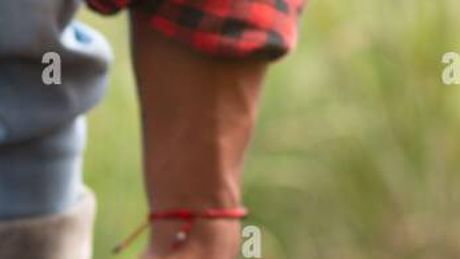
- What distance is the red string bracelet at pixel (184, 220) from the camera at, in feet? Number only.
= 5.2
- How far is the point at (176, 39) from me, looking through this camera, in feet? Number only.
= 5.1
- Does the point at (206, 58) sit beyond the 6.6 ft mark from the camera? True or false?
= False.
- Could you estimate how far the point at (47, 88) is from the camera, in feet? Number only.
= 5.3
- Q: distance between the point at (176, 39) and the red string bracelet at pixel (184, 220), in feet? Number only.
= 0.4
- Where along the depth axis is the point at (183, 186), counting from the camera, in feet? Number only.
= 5.2
